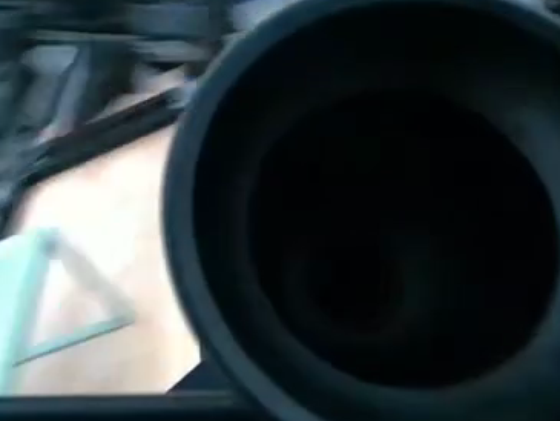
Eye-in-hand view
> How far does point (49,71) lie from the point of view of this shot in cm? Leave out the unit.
29.9
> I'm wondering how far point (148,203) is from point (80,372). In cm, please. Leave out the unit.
23.1
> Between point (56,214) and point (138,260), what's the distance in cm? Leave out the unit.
21.9
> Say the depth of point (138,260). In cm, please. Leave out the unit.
56.8
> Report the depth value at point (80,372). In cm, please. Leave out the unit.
48.5
